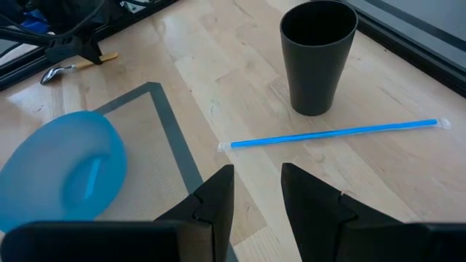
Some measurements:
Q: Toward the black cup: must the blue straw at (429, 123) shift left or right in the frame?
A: left
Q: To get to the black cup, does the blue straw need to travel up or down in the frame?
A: up
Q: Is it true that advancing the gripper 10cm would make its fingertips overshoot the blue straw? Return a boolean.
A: False
